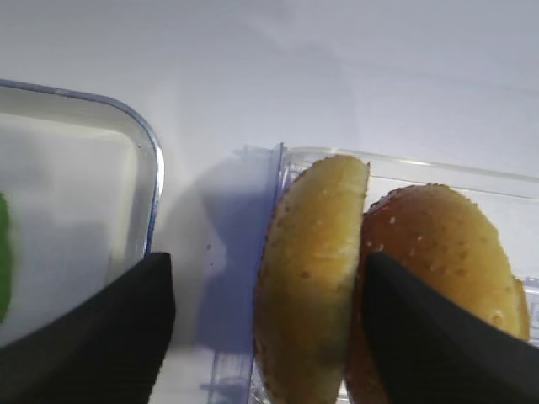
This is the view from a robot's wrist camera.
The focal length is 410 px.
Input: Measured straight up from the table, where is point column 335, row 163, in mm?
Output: 76 mm.
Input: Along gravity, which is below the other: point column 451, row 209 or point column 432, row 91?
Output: Point column 432, row 91.
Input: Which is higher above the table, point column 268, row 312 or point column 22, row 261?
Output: Point column 268, row 312.
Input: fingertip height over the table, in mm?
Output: 84 mm.
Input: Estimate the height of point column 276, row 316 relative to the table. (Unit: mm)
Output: 91 mm.
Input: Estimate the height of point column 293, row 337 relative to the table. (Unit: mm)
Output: 95 mm.
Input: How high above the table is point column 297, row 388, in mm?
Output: 94 mm.
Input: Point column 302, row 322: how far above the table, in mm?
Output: 96 mm.
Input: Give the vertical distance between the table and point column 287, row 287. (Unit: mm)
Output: 93 mm.
